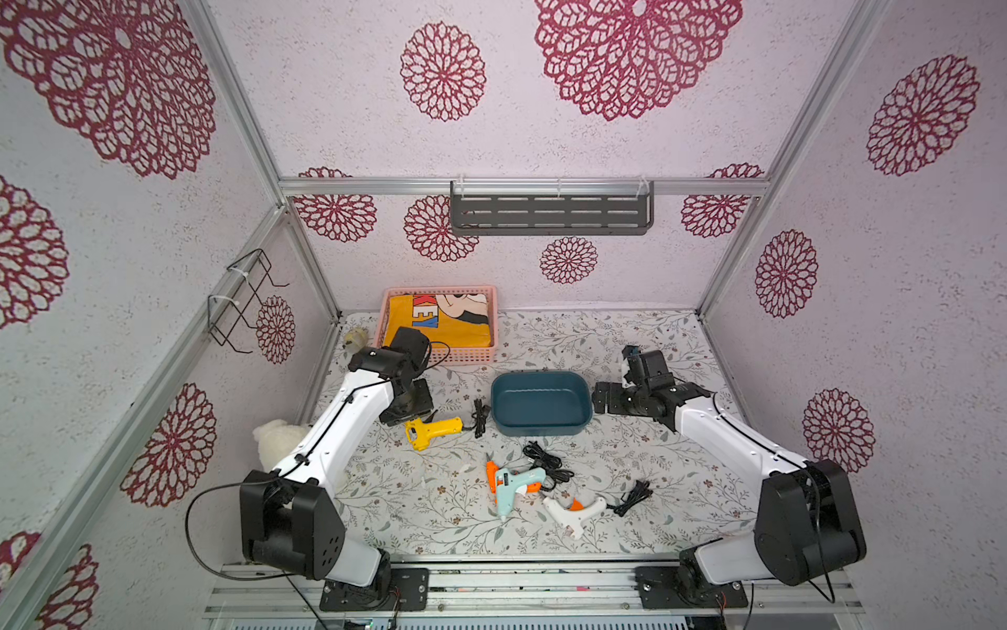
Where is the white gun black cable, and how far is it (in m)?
(641, 490), 0.868 m
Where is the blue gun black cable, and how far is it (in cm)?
(552, 466), 89.1 cm
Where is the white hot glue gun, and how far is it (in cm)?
(571, 520), 82.7 cm
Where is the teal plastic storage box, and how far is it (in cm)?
(522, 403), 103.1 cm
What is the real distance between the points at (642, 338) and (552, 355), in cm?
29.0
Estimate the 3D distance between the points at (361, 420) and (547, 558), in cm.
52.7
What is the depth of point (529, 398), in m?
1.03
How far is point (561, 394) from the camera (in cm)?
104.5
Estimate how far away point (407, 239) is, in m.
1.09
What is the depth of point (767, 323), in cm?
99.7
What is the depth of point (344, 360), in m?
1.13
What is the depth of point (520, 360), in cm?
112.9
